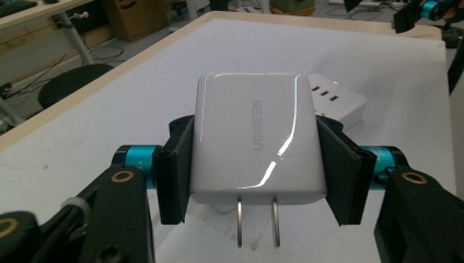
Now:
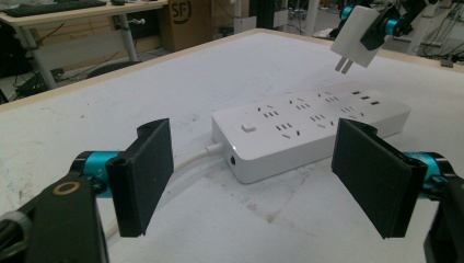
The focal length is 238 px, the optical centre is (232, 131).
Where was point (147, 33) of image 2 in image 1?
[94, 24]
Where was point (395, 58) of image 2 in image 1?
[349, 29]
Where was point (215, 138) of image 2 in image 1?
hidden
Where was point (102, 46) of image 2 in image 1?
[47, 51]
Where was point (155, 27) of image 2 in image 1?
[102, 16]
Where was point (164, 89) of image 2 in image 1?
[126, 113]
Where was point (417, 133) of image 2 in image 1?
[376, 117]
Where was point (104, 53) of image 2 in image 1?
[52, 58]
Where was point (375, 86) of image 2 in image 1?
[334, 68]
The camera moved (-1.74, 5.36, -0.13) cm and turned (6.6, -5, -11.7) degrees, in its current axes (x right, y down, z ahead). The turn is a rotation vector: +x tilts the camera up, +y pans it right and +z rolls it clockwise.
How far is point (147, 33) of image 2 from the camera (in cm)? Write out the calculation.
In image 1: (94, 24)
Lens distortion: small
Without the rotation = (94, 24) rotated by (-6.6, 5, 11.7) degrees = (145, 38)
Parallax in y = 38 - 33 = 5 px, too small to triangulate
Estimated depth ≈ 248.7 cm
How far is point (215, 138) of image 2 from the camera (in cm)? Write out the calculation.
In image 1: hidden, so can't triangulate
Estimated depth ≈ 26.0 cm
